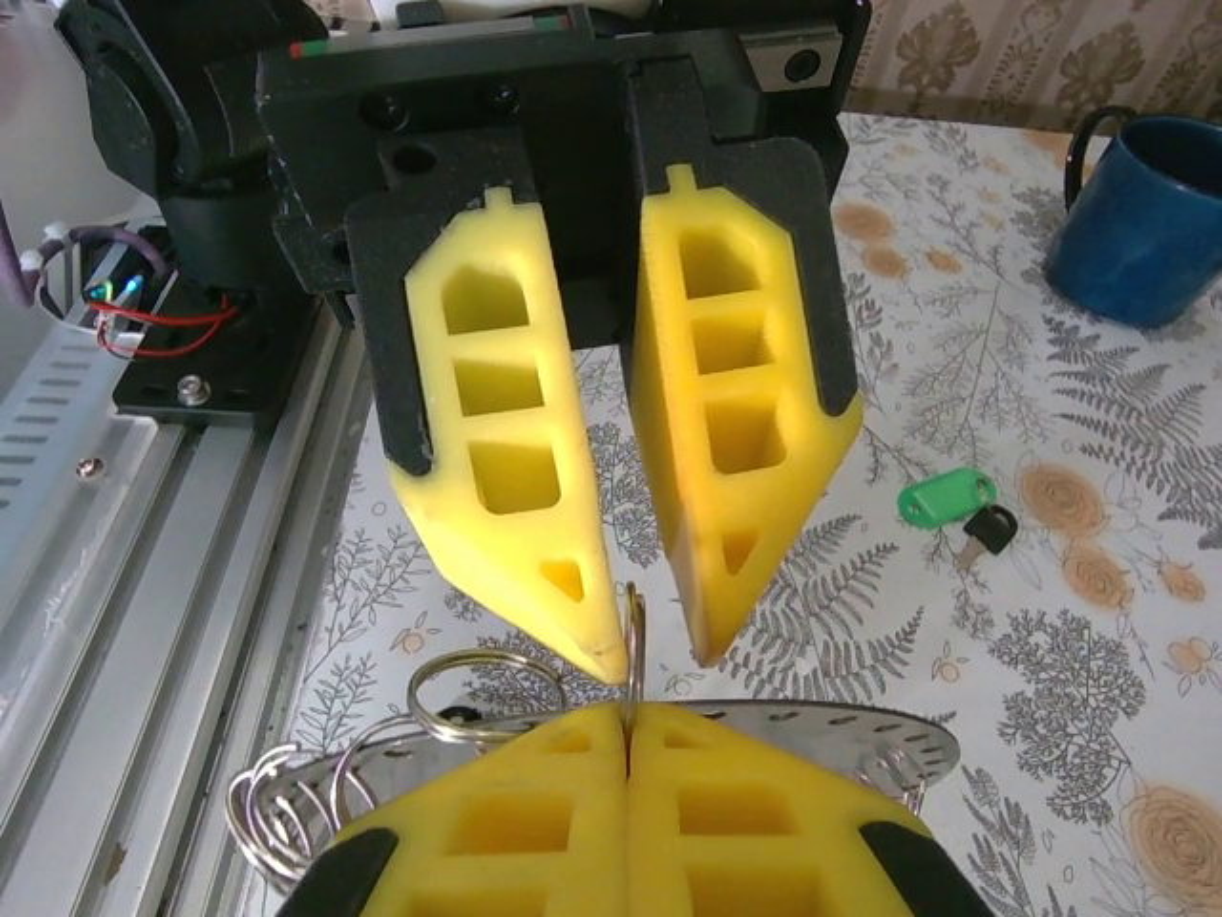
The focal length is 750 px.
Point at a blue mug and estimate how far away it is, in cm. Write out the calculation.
Location: (1135, 256)
Endpoints: (1122, 321), (1164, 117)
Size in pixels = sqrt((1164 - 1122)**2 + (321 - 117)**2) = 208 px
Actual size ~ 11.4 cm
Depth = focal length * actual size / size in pixels = 750 * 11.4 / 208 = 41.1 cm
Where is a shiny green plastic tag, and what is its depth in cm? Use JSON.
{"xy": [957, 495], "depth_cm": 33.2}
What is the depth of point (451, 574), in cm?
9.8
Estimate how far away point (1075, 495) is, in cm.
34.5
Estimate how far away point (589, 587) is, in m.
0.094
